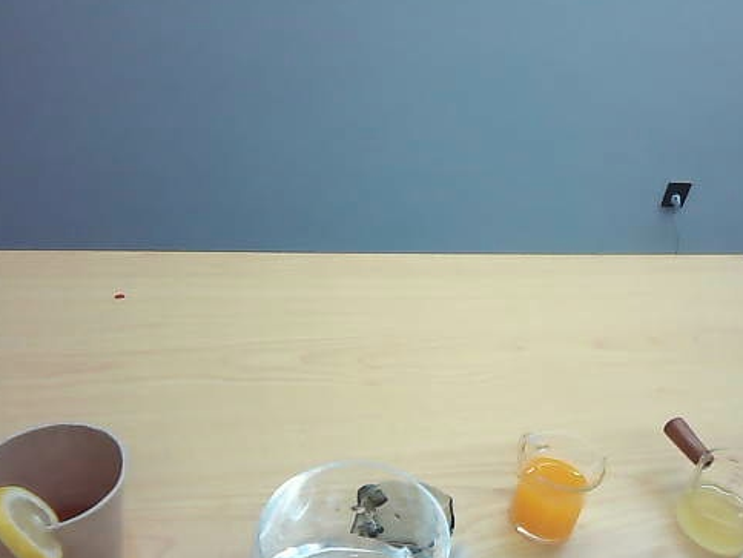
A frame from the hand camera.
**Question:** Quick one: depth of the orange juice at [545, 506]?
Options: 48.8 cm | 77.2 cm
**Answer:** 48.8 cm

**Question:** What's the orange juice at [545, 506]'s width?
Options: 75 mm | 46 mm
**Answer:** 46 mm

